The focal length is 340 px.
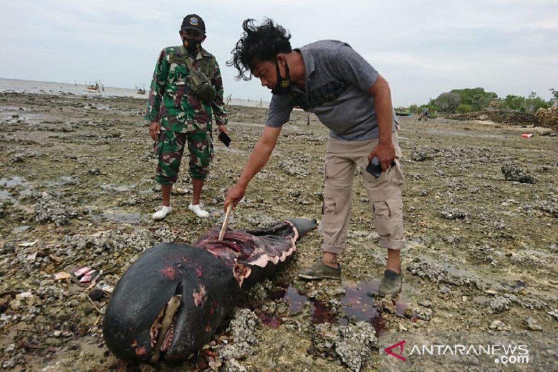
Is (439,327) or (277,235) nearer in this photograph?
(439,327)

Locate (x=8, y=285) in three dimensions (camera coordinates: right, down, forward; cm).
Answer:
(-203, 74, 257)

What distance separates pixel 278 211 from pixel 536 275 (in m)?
2.80

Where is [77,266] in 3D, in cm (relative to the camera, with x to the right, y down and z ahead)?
(-170, 68, 290)

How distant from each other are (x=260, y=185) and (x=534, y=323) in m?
3.93

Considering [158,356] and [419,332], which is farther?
[419,332]

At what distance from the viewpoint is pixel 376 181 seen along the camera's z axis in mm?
2633

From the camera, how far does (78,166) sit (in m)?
6.13

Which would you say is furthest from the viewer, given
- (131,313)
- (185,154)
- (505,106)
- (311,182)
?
(505,106)

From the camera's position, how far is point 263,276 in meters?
2.69

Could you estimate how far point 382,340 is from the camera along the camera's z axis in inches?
89.4

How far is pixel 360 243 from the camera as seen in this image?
369 cm

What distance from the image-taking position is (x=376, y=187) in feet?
8.70

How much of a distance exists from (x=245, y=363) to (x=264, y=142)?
158 cm

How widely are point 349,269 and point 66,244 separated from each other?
2595 millimetres

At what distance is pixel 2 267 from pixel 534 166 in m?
9.14

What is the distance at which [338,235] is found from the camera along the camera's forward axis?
2967 mm

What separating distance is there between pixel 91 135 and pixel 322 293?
9.08 meters

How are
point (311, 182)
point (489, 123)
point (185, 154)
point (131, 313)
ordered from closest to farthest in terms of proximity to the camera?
point (131, 313) → point (311, 182) → point (185, 154) → point (489, 123)

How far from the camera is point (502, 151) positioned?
32.1 ft

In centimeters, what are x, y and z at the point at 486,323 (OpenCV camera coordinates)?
(146, 97, 242)

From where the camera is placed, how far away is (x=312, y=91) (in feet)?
8.13
